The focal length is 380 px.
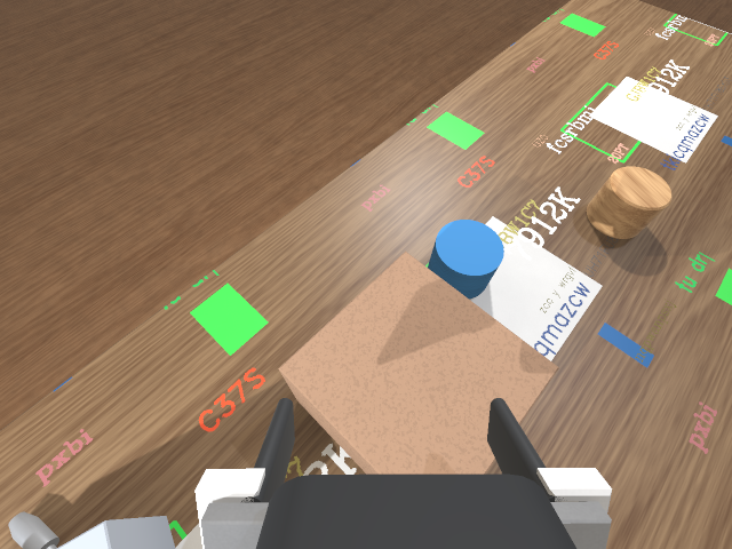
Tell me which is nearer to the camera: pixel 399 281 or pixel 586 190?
pixel 399 281

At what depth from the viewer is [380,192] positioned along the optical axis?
322 millimetres

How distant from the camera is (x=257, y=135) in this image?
1.690 m

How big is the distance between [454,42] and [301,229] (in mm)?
2245

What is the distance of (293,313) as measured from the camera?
264 mm

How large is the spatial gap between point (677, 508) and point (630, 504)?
2.5 centimetres

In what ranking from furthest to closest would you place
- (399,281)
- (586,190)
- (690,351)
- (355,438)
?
(586,190) → (690,351) → (399,281) → (355,438)

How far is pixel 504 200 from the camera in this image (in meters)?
0.320

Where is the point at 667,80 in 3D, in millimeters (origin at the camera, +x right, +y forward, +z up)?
(323, 411, 208)

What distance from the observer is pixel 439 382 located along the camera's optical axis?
0.174 meters

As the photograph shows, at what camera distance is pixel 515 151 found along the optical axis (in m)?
0.350

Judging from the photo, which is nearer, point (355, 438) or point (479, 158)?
point (355, 438)

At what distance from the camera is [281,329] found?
0.258 m

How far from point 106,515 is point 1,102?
238.8 centimetres

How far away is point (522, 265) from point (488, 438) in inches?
7.09

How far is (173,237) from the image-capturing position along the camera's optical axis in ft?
4.604

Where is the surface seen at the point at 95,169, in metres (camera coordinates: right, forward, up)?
(-1.106, 1.567, 0.428)
